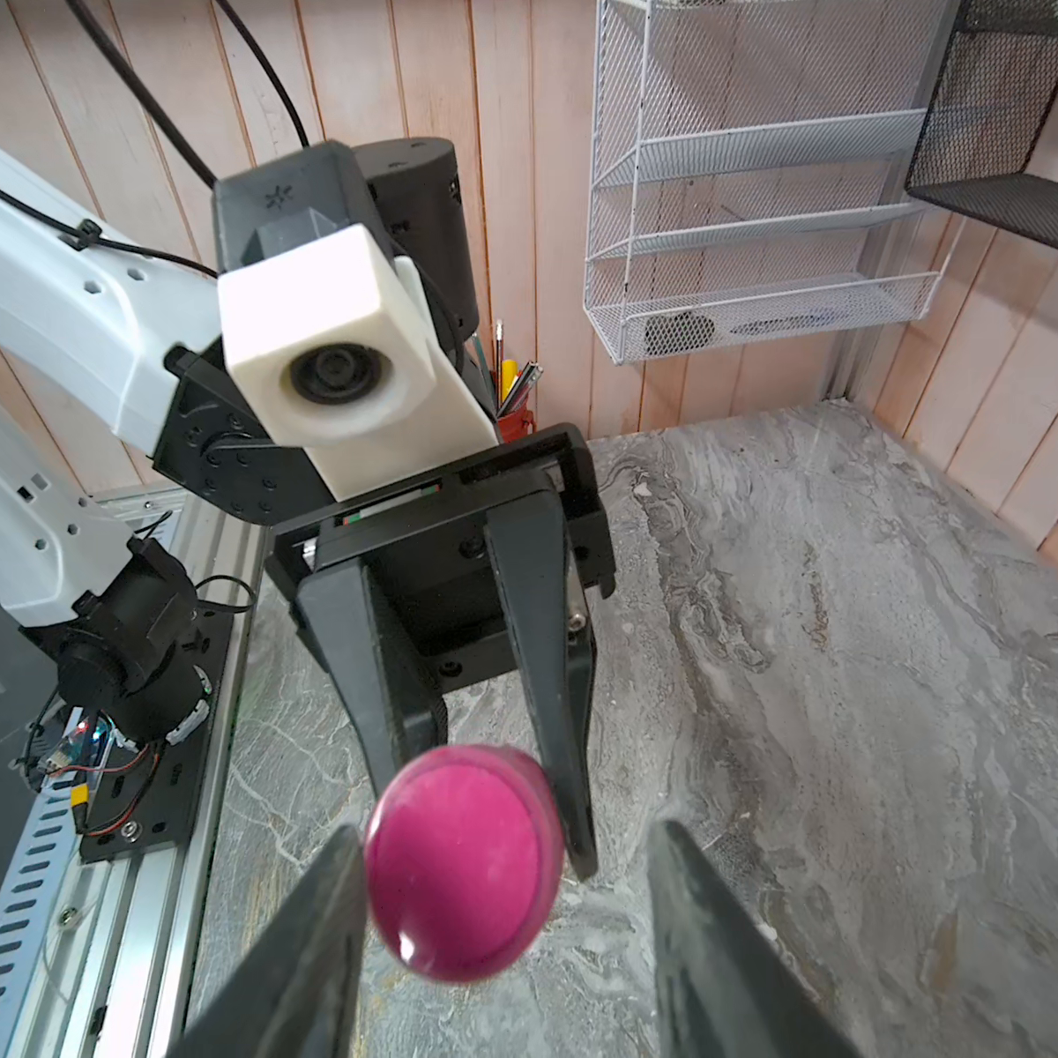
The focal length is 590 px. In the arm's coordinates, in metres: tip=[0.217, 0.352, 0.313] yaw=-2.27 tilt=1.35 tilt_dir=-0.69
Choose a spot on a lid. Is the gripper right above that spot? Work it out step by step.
Lid: at (461, 860)
Where the gripper would land: (517, 858)
Offset right in the image ≈ -0.009 m
Offset up in the image ≈ -0.001 m
Image right, in the arm's axes = (cos(yaw), sin(yaw)) = (cos(-2.27), sin(-2.27)) = (-0.644, -0.765)
Image up, in the arm's axes = (-sin(yaw), cos(yaw)) = (0.765, -0.644)
Move = offset right · image right + offset up · image up = -0.009 · (-0.644, -0.765) + (-0.001) · (0.765, -0.644) = (0.005, 0.008) m
Target = tip + move = (0.217, 0.352) + (0.005, 0.008) = (0.222, 0.360) m
Distance to move = √(0.005² + 0.008²) = 0.009 m
Lined up (within 0.02 m)? 0.009 < 0.02, so yes
